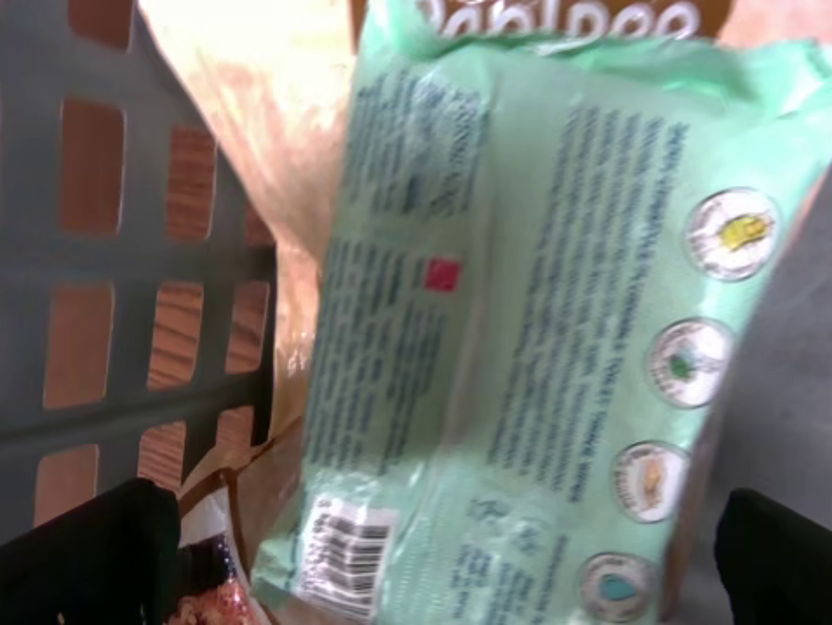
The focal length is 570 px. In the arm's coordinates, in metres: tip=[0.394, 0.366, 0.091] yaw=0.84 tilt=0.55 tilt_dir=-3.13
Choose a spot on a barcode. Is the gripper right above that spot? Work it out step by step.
Barcode: pixel (348, 530)
Where the gripper would land: (445, 504)
Offset right in the image ≈ -0.018 m
Offset up in the image ≈ -0.007 m
Image right, in the arm's axes = (cos(yaw), sin(yaw)) = (cos(0.84), sin(0.84)) = (0.667, 0.745)
Image up, in the arm's axes = (-sin(yaw), cos(yaw)) = (-0.745, 0.667)
Move = offset right × image right + offset up × image up = -0.018 × (0.667, 0.745) + (-0.007) × (-0.745, 0.667) = (-0.007, -0.018) m
Target = tip + move = (0.394, 0.366) + (-0.007, -0.018) = (0.387, 0.348) m
Length of the move = √((-0.007)² + (-0.018)²) = 0.019 m
Lined up (within 0.02 m)? 0.019 < 0.02, so yes
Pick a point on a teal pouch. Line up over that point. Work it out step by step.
Teal pouch: pixel (582, 178)
Where the gripper would land: (445, 504)
Offset right in the image ≈ 0.022 m
Offset up in the image ≈ 0.055 m
Image right, in the arm's axes = (cos(yaw), sin(yaw)) = (cos(0.84), sin(0.84)) = (0.667, 0.745)
Image up, in the arm's axes = (-sin(yaw), cos(yaw)) = (-0.745, 0.667)
Move = offset right × image right + offset up × image up = 0.022 × (0.667, 0.745) + 0.055 × (-0.745, 0.667) = (-0.026, 0.053) m
Target = tip + move = (0.394, 0.366) + (-0.026, 0.053) = (0.368, 0.419) m
Length of the move = √((-0.026)² + 0.053²) = 0.059 m
Lined up already (within 0.02 m)? 0.059 ≥ 0.02, so no
